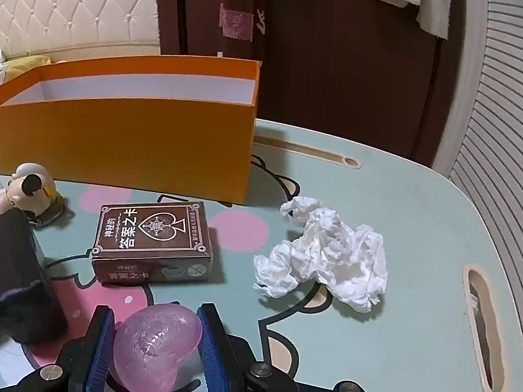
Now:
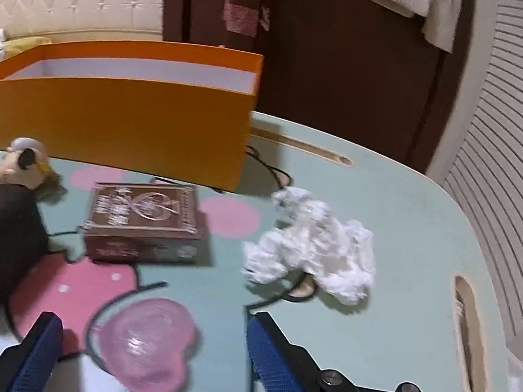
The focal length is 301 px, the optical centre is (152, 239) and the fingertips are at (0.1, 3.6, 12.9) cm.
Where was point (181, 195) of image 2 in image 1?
[189, 212]
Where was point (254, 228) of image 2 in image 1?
[264, 241]
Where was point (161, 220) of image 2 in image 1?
[170, 240]
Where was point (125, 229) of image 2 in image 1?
[134, 252]
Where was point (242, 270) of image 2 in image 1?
[254, 285]
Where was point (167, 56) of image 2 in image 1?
[166, 70]
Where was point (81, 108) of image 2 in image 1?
[83, 130]
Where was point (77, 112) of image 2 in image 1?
[79, 134]
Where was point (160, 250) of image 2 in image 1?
[170, 271]
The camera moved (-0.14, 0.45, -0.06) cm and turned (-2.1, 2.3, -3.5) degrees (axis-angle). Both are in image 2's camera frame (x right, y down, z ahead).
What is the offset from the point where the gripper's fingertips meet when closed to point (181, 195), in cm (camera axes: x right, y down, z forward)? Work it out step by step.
In image 1: (189, 212)
Lens distortion: small
Corrected for the turn = (189, 212) rotated by (2.1, -2.3, 3.5) degrees = (179, 203)
Disparity in y = 203 − 195 = 8 px, too small to triangulate
Depth ≈ 15.2 cm
Right of the camera = (x − centre x) × depth / focal length = (181 − 152) × 15.2 / 301 = 1.5 cm
Down from the camera = (y − centre y) × depth / focal length = (195 − 239) × 15.2 / 301 = -2.2 cm
Offset = (right, down, depth) − fingertips = (1.5, -2.2, 15.2) − (0.1, 3.6, 12.9) = (1.4, -5.8, 2.3) cm
Is that point where the fingertips would close? no
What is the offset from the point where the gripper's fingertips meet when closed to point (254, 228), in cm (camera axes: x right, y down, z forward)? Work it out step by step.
In image 1: (264, 241)
Lens distortion: small
Corrected for the turn = (264, 241) rotated by (2.1, -2.3, 3.5) degrees = (250, 236)
Disparity in y = 236 − 228 = 8 px, too small to triangulate
Depth ≈ 16.5 cm
Right of the camera ≈ 5.8 cm
Down from the camera ≈ -0.6 cm
Offset = (right, down, depth) − fingertips = (5.8, -0.6, 16.5) − (0.1, 3.6, 12.9) = (5.7, -4.2, 3.6) cm
Is that point where the fingertips would close? no
